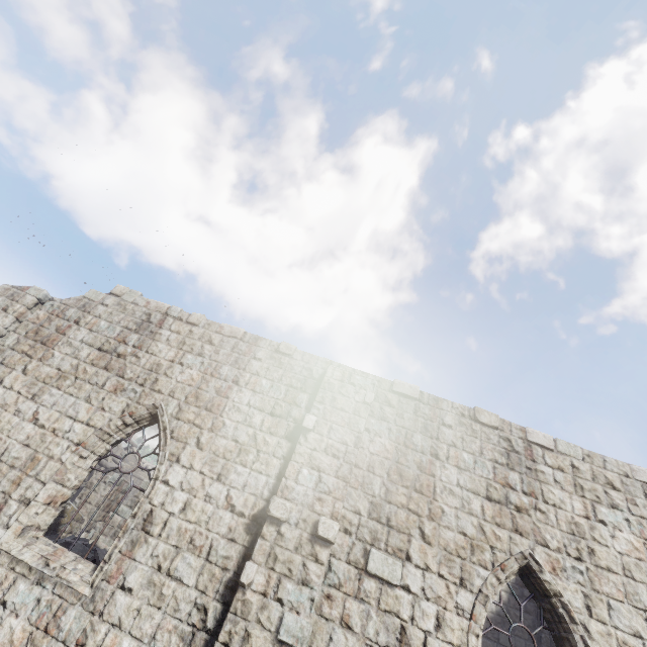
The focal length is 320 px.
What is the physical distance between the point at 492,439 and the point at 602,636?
11.2ft

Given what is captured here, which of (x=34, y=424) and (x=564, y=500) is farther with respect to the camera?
(x=34, y=424)

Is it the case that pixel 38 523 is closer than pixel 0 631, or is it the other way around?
pixel 0 631

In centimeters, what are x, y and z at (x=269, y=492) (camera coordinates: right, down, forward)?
(-110, 345, 660)

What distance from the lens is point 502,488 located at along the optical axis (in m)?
6.91

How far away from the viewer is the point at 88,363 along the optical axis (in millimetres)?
8273

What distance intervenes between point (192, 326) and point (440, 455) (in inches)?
285

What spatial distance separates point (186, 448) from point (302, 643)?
4.05 meters

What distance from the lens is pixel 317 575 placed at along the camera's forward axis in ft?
18.2

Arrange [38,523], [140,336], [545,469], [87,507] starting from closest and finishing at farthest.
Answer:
[38,523]
[545,469]
[140,336]
[87,507]

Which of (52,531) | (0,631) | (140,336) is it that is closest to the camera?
(0,631)

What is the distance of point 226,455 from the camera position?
7020mm

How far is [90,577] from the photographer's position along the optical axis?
5746mm

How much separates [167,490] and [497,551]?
21.6 feet

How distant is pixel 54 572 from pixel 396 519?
6.25 m

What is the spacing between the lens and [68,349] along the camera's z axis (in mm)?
8484

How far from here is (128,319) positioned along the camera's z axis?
923 centimetres

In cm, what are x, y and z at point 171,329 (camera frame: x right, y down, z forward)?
(-428, 16, 910)

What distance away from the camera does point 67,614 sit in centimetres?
538

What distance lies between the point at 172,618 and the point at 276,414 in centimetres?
381

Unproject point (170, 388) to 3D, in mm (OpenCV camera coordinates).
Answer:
(-3765, 1603, 7953)

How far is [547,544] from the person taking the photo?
20.7 ft

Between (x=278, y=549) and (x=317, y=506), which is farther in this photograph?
(x=317, y=506)
